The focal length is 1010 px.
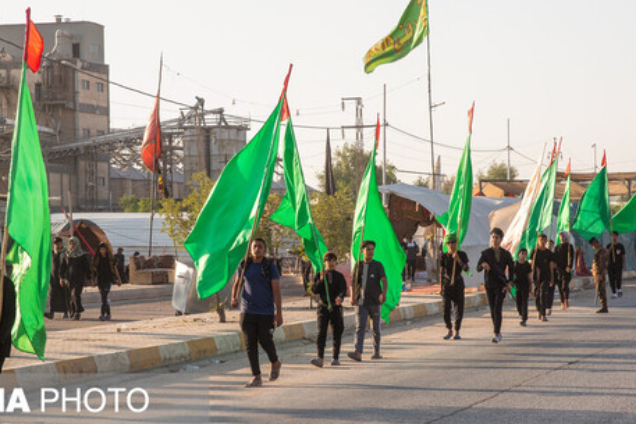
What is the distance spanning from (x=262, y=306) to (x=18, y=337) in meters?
2.55

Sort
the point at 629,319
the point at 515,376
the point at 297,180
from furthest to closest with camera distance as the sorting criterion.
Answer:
the point at 629,319 > the point at 297,180 > the point at 515,376

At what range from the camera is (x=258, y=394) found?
10.3 metres

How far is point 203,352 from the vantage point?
48.1 ft

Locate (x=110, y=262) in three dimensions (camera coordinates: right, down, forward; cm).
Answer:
(-420, 102, 2058)

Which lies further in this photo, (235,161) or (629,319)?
(629,319)

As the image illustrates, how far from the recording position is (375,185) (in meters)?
15.9

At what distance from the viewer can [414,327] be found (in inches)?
750

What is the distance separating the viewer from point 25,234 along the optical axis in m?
9.40

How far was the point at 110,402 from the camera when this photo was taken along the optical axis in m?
10.2

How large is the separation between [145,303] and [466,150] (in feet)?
35.1

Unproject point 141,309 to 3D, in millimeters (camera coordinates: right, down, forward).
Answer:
(-4184, 2308, 23995)

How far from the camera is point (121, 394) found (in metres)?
10.8

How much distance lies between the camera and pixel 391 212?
33.9 meters

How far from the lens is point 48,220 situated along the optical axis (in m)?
9.60

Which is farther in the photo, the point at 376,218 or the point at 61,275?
the point at 61,275

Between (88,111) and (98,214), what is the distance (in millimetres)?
20195

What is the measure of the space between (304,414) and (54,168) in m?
64.7

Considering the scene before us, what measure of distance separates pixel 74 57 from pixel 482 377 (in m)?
68.4

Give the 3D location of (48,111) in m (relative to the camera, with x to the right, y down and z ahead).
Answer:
(-19.32, -7.16, 73.13)

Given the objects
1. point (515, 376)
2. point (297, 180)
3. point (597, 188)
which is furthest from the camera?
point (597, 188)

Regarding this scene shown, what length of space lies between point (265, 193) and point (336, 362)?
7.86 feet

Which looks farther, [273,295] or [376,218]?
[376,218]
